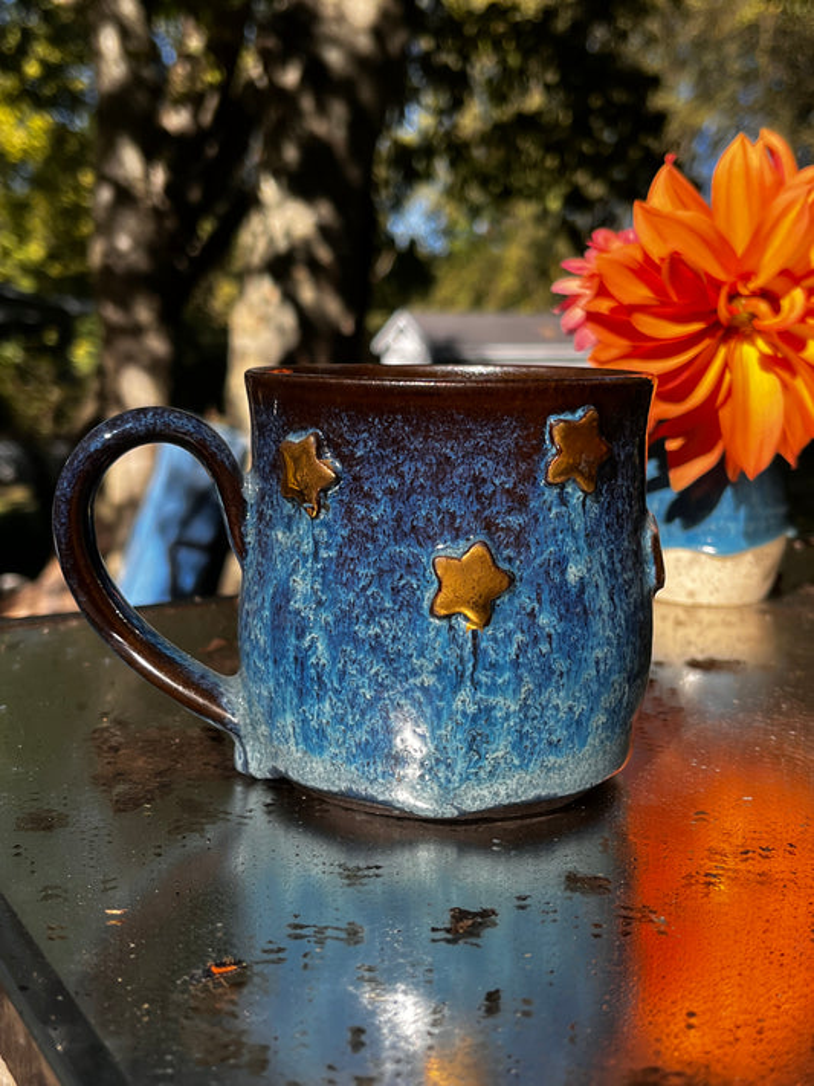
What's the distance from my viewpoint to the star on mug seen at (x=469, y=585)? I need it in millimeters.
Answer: ~358 mm
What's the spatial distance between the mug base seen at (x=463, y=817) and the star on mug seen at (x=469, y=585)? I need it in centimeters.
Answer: ~5.1 cm
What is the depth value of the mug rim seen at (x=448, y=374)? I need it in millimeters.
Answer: ~433 mm
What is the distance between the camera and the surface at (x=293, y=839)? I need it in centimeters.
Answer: ~37.4 cm
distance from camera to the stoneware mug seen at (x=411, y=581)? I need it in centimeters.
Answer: ~36.1 cm
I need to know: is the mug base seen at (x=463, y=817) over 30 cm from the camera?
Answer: yes
